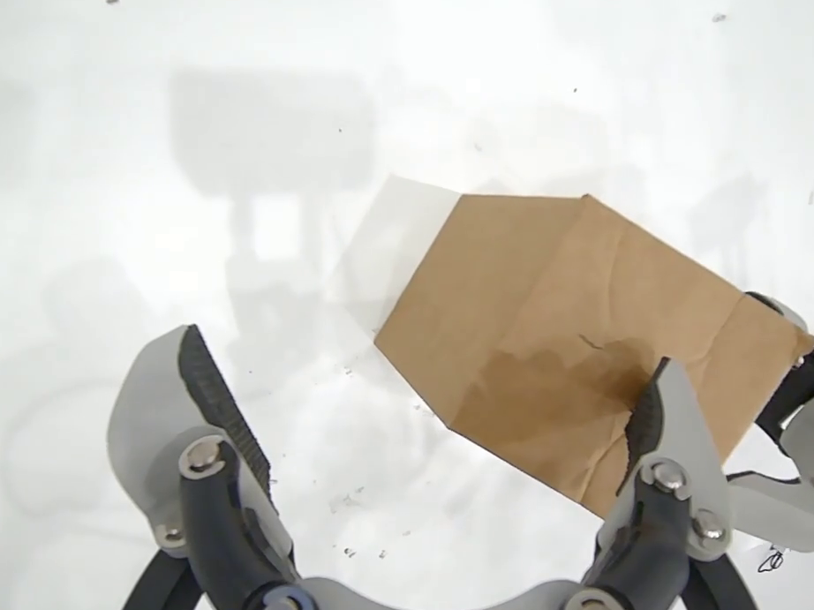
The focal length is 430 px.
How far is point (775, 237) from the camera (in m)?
0.287
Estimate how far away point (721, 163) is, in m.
0.245
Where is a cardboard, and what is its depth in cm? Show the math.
Position in the image: (532, 324)
Edges: (514, 465), (657, 238)
Span in the image = √((657 - 514)² + (465 - 238)²) = 268 px
Physical span ≈ 7.5 cm
Distance from the camera = focal length · physical span / span in the image = 430 · 7.5 / 268 = 12.0 cm
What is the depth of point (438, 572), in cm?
25.6
